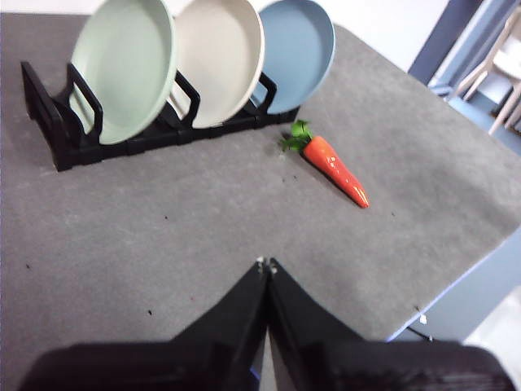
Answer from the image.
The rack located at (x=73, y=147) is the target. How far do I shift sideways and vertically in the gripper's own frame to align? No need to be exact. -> It's 23 centimeters left and 3 centimeters down.
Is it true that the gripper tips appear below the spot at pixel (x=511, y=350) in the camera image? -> No.
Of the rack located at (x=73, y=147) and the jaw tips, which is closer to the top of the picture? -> The rack located at (x=73, y=147) is nearer the top of the picture than the jaw tips.
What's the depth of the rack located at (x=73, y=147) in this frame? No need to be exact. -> Looks like 45 centimeters.
